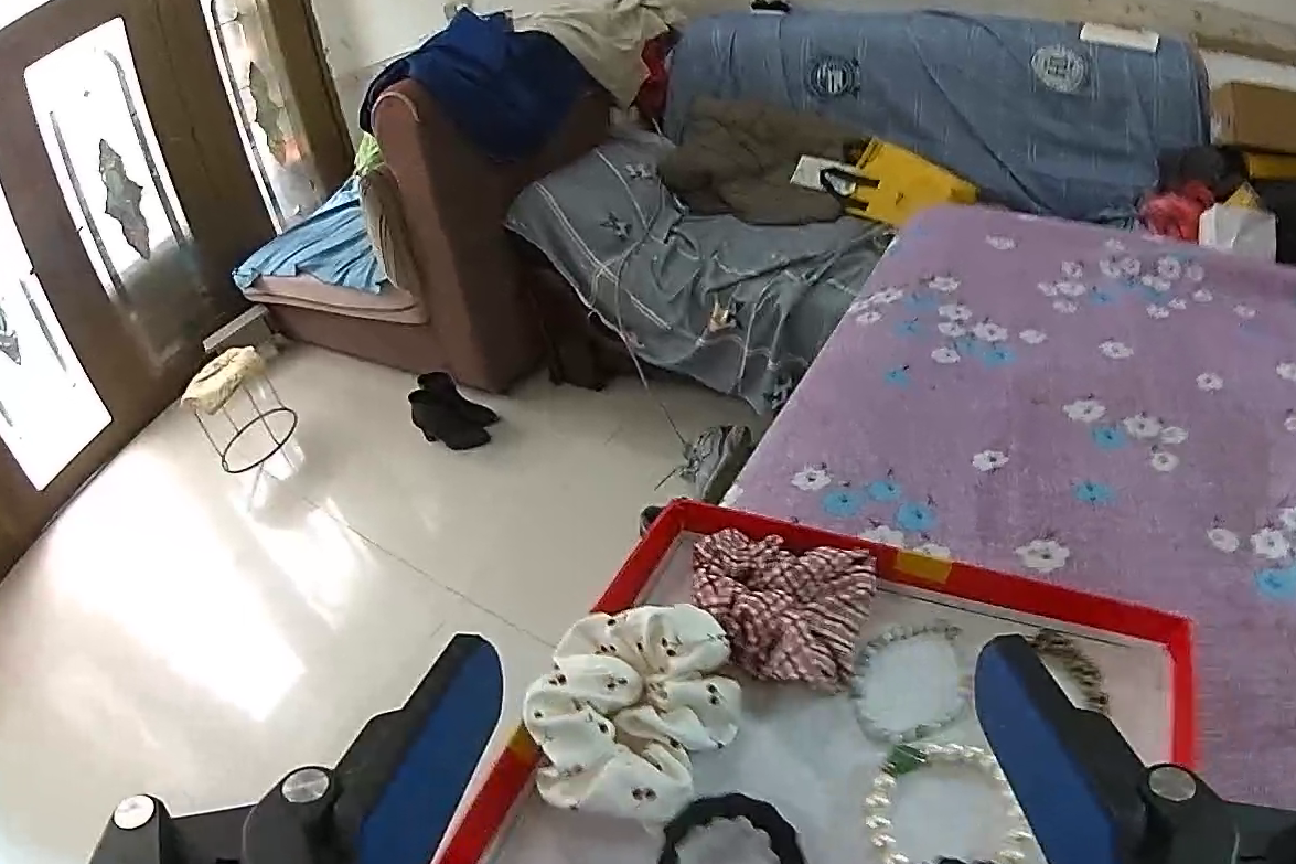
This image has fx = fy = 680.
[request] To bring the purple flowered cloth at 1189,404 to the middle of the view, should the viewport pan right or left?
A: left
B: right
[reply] B
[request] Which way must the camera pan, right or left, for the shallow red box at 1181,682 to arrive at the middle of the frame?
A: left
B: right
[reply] B
